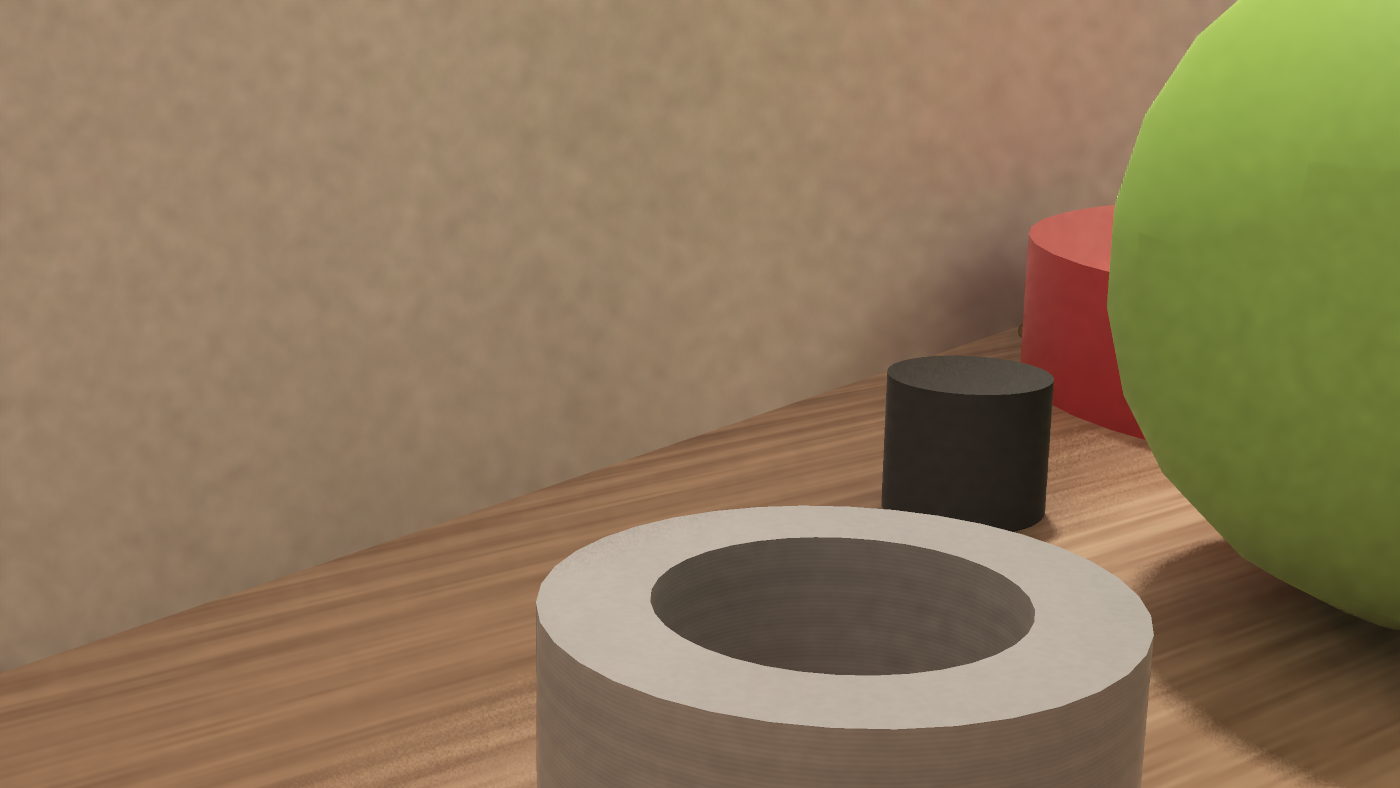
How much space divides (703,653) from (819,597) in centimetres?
3.1

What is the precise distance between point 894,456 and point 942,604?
68mm

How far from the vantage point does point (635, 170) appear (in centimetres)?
24.8

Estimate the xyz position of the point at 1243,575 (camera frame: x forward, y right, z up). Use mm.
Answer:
(215, 64, -22)

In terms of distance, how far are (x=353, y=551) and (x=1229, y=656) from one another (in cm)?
10.1

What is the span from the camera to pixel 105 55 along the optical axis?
17.9 centimetres

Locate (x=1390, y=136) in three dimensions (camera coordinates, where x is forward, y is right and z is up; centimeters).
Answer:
(16.4, 6.2, 2.3)

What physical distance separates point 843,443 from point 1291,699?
98mm

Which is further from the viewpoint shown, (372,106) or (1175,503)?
(1175,503)

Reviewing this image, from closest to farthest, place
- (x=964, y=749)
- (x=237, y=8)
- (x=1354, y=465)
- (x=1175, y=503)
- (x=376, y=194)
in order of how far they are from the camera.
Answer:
(x=964, y=749) < (x=1354, y=465) < (x=237, y=8) < (x=376, y=194) < (x=1175, y=503)

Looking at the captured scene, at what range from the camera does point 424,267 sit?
0.22 meters

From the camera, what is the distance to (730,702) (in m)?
0.13

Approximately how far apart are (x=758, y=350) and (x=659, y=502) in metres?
0.05

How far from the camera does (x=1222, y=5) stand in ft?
1.33

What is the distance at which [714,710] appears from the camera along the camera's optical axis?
130 millimetres

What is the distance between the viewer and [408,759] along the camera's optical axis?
0.16 m

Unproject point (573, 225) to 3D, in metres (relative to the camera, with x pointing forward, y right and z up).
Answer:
(0.240, -0.017, 0.022)

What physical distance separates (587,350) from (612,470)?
0.02 m

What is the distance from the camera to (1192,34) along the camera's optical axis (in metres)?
0.39

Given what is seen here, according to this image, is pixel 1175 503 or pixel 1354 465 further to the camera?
pixel 1175 503

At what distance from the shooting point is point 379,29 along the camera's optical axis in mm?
207

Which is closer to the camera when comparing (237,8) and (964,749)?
(964,749)

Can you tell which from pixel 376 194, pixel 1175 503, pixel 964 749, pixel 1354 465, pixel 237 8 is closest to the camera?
pixel 964 749
